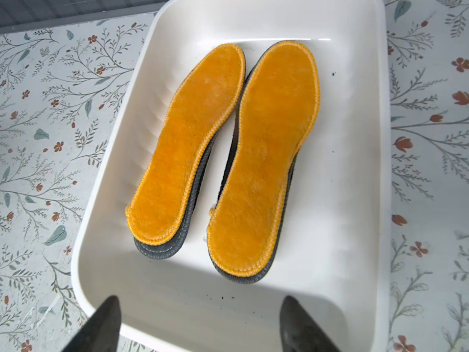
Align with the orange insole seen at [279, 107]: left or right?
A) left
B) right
B
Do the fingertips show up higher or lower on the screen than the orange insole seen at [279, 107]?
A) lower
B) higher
A
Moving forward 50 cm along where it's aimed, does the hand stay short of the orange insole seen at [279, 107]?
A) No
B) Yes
A
